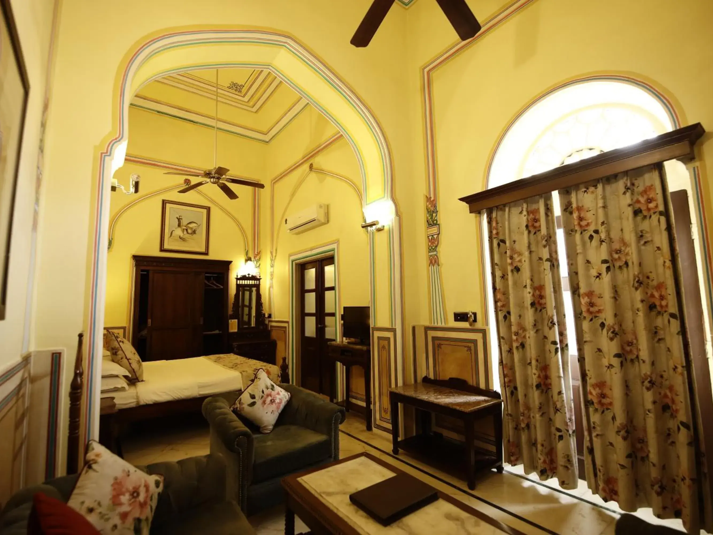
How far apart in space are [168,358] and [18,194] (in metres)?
4.86

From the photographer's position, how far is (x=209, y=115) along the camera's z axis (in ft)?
20.9

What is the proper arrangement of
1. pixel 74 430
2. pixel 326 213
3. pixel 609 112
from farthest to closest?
1. pixel 326 213
2. pixel 609 112
3. pixel 74 430

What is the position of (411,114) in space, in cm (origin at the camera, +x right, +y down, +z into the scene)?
(63, -173, 414)

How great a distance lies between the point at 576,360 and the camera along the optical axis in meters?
2.97

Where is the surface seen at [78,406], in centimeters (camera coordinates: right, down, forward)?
(-149, 74, 194)

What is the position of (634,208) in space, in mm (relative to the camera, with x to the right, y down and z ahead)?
(1809, -386, 2392)

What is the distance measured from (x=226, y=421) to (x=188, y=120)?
5.71 metres

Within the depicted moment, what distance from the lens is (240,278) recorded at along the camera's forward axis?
6.37 metres

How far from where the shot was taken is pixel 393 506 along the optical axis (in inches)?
61.7

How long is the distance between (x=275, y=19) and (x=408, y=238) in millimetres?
2356

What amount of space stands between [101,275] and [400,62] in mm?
3761

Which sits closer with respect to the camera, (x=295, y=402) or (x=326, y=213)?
(x=295, y=402)

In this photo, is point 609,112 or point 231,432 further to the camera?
point 609,112

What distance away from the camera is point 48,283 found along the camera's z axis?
6.61 ft

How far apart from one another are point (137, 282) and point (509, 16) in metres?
5.81

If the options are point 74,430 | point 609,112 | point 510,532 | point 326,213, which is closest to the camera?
point 510,532

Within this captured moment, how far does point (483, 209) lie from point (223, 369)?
320 cm

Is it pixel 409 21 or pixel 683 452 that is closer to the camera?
pixel 683 452

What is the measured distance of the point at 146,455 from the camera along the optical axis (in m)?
3.24

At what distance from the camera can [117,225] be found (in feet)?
18.3

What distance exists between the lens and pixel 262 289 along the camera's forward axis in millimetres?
6772

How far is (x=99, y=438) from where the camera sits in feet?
7.37
